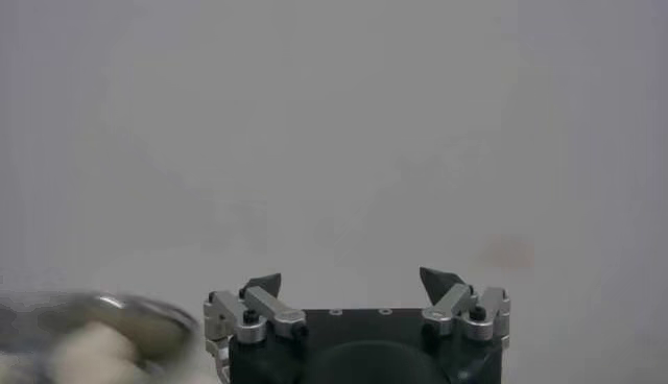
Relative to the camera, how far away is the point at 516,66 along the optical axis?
0.58 m

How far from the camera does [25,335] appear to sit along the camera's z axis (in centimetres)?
40.0

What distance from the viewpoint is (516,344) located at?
55.0 cm

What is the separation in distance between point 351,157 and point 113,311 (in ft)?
1.41

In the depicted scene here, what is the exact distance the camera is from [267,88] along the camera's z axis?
0.64 m

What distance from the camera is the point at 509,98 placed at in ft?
1.94

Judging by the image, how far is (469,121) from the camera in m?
0.60

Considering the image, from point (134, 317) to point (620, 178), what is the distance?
29.48 inches

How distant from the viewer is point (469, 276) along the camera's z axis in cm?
57.3

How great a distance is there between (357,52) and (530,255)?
0.46 metres

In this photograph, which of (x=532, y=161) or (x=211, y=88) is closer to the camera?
(x=532, y=161)

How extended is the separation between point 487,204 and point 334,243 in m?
0.27

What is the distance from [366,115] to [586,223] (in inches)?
15.98

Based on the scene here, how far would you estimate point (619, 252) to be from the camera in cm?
53.8

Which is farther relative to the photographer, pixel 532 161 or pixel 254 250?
pixel 254 250

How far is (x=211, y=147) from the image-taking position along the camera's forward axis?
2.141 ft

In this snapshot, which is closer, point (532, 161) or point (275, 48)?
point (532, 161)

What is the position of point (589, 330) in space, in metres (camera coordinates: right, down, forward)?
(0.397, 0.207, 0.535)

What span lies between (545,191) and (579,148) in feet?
0.30

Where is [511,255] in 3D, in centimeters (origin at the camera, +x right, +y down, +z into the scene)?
(29.0, 9.4, 56.6)

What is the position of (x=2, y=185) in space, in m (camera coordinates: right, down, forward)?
(-0.665, -0.026, 0.679)
